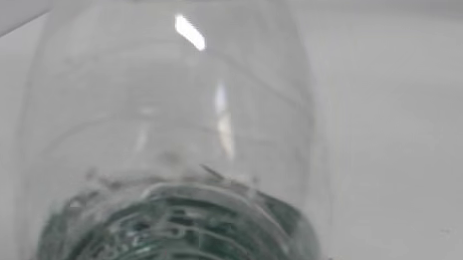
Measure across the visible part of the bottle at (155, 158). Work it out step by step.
True span ≈ 17.8 cm
Opposite edges: (20, 158), (322, 158)
Span in pixels = 322 - 20 = 302 px
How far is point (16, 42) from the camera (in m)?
0.463
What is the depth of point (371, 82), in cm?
35.5
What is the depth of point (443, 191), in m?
0.251
